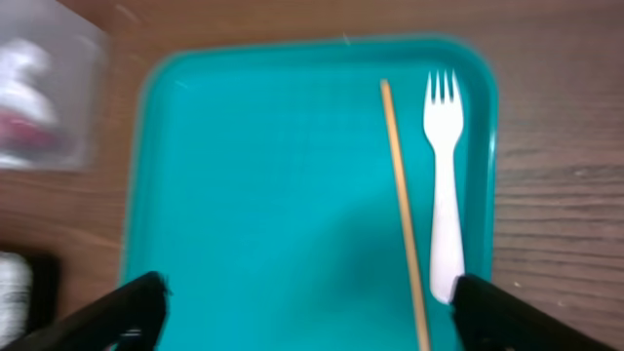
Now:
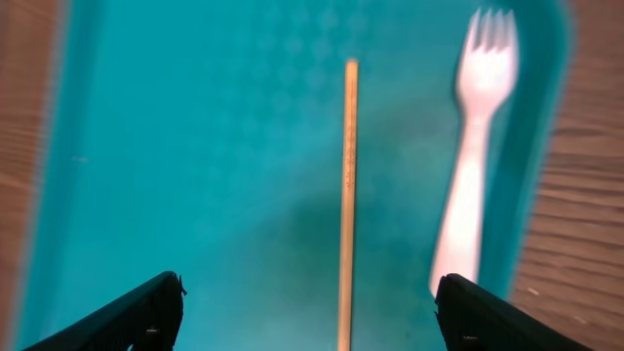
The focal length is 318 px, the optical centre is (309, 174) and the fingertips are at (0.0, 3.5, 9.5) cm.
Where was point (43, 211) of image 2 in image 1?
[130, 262]
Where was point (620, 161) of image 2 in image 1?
[561, 170]
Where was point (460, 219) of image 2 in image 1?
[444, 230]
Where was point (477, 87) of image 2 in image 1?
[439, 129]
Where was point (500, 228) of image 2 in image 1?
[476, 235]
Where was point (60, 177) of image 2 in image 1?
[142, 235]
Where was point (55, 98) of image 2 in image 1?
[136, 177]
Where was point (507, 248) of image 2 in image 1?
[482, 250]
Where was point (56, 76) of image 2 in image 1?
[136, 161]
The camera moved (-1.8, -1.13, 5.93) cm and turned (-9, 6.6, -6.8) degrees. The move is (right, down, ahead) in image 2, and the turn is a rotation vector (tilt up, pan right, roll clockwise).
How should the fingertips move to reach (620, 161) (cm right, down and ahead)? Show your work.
Same point in image 1: (561, 170)
Lens distortion: small
With the camera's turn undone = (561, 170) rotated by (9, -6.6, 6.8) degrees = (509, 148)
Disparity in x = 509 - 620 = -111 px
Pixels from centre = 509 - 309 = 200 px
Depth = (focal length × move right - pixels from centre × move ahead) / disparity = (318 × (-1.8) - 200 × 5.93) / (-111) = (-572.4 - 1186) / (-111) = -1758.4 / (-111) = 15.8 cm
Right of the camera ≈ 15.7 cm
Down from the camera ≈ -0.7 cm
Offset = (right, down, depth) - fingertips = (15.7, -0.7, 15.8) - (0.0, 3.5, 9.5) = (15.7, -4.2, 6.3) cm
Between the fingers? no
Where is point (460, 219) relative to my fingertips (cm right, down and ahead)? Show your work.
Same point in image 1: (444, 230)
Lens distortion: small
With the camera's turn undone = (444, 230) rotated by (9, -6.6, 6.8) degrees = (396, 191)
Disparity in x = 396 - 460 = -64 px
Pixels from centre = 396 - 309 = 87 px
Depth = (focal length × move right - pixels from centre × move ahead) / disparity = (318 × (-1.8) - 87 × 5.93) / (-64) = (-572.4 - 515.91) / (-64) = -1088.31 / (-64) = 17.0 cm
Right of the camera ≈ 8.2 cm
Down from the camera ≈ 2.5 cm
Offset = (right, down, depth) - fingertips = (8.2, 2.5, 17.0) - (0.0, 3.5, 9.5) = (8.2, -1.0, 7.5) cm
Between the fingers? no
